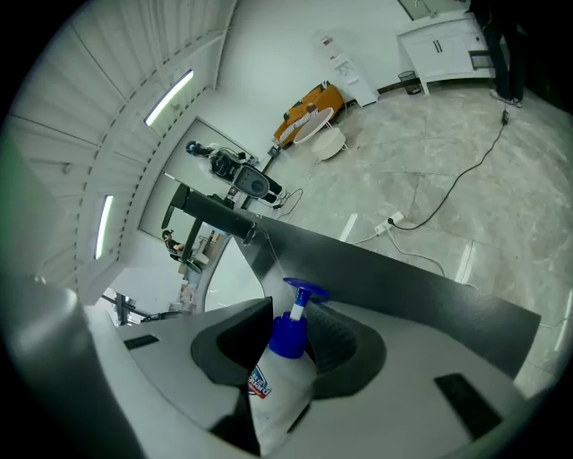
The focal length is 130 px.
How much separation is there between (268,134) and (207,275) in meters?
4.450

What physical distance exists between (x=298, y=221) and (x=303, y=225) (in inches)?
4.77

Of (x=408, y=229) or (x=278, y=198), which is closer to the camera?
(x=408, y=229)

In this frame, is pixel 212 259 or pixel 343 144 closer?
pixel 212 259

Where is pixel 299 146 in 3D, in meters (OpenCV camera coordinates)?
(0.218, -1.926, 2.767)

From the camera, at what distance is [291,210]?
1832 mm

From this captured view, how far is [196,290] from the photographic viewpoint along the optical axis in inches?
133.41

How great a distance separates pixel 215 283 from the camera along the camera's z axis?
19.29 inches

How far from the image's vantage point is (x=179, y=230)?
3.261 meters

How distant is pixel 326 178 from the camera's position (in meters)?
1.550

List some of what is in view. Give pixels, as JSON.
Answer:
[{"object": "bottle", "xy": [279, 386]}]

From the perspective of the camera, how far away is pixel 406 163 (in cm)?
83.4

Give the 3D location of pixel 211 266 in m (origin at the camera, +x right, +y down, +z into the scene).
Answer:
(-0.346, 0.154, 0.544)

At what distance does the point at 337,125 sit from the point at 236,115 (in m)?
3.031

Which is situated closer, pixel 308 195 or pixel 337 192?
pixel 337 192

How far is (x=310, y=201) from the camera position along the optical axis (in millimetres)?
1595

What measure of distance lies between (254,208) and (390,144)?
9.400ft

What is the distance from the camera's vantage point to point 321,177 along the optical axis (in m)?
1.632
